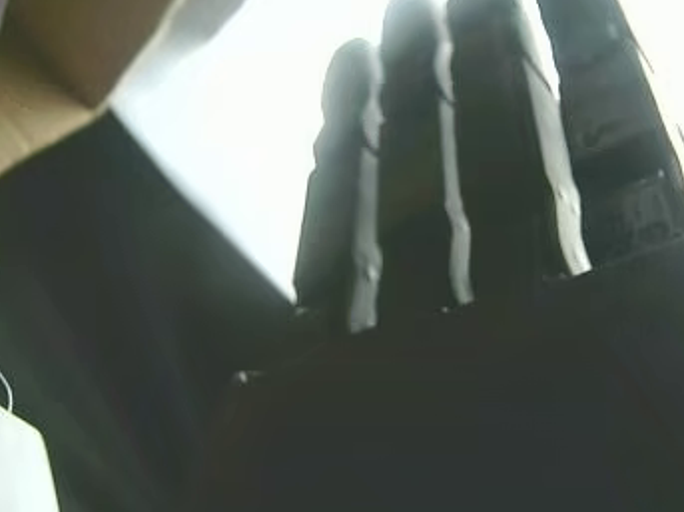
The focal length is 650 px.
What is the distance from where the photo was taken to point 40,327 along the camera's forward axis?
0.792 m

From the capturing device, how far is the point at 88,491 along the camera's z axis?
80.1cm

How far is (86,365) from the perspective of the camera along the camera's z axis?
0.795 metres

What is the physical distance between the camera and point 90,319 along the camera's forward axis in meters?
0.792

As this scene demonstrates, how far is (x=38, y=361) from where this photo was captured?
31.27 inches

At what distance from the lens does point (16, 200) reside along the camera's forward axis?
786 millimetres

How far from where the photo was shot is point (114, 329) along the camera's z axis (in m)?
0.793

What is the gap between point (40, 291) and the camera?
791 millimetres

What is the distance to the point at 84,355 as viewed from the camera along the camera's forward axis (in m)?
0.795
